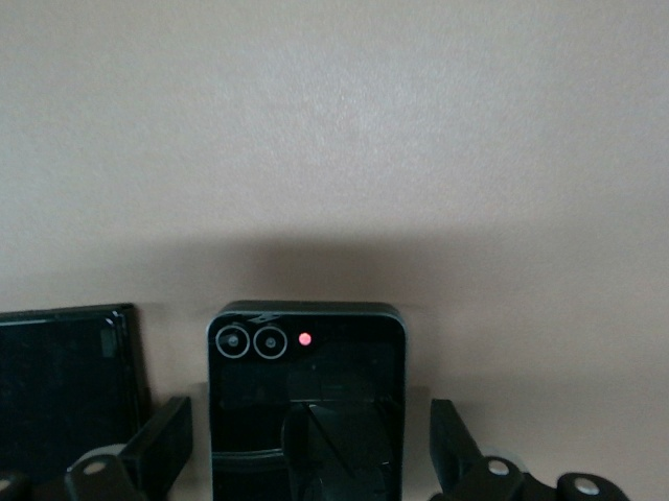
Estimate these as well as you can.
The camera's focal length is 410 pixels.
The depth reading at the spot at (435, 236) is 15.1 centimeters.
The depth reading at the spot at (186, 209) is 15.1 centimeters.
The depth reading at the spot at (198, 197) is 15.0 centimeters.
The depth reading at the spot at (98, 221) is 15.2 centimeters.
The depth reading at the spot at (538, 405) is 16.0 centimeters.
